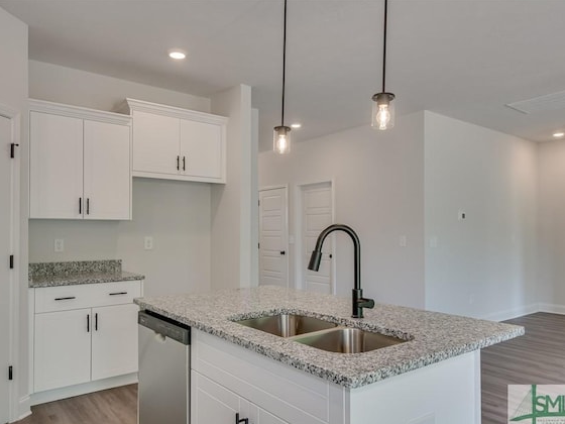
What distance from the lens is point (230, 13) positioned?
274 centimetres

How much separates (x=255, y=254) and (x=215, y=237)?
0.68 metres

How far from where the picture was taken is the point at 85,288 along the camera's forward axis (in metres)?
3.21

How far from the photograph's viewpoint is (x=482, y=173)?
223 inches

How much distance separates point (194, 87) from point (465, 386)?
347cm

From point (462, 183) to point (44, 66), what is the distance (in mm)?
4612

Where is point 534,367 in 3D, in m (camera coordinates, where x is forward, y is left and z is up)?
(3.82, -2.24, -1.39)

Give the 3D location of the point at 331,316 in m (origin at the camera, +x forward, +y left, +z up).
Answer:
(1.89, -0.21, -0.46)

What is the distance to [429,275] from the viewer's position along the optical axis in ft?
15.8

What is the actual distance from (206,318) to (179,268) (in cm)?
246

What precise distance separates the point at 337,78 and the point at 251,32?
1.13m

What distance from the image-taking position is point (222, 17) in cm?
279

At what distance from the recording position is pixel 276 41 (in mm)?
3143

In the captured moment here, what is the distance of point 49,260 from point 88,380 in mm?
982

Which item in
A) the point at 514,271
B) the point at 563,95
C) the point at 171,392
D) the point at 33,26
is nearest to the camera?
the point at 171,392

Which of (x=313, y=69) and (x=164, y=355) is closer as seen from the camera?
(x=164, y=355)

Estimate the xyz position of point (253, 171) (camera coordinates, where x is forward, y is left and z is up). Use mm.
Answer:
(4810, 318, 453)

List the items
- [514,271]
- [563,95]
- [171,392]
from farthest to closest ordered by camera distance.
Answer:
[514,271] → [563,95] → [171,392]

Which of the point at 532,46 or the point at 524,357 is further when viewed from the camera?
the point at 524,357

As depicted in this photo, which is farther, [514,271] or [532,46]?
[514,271]

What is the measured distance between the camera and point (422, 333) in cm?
157

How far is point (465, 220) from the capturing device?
5382 mm

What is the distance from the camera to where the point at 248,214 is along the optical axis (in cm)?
400
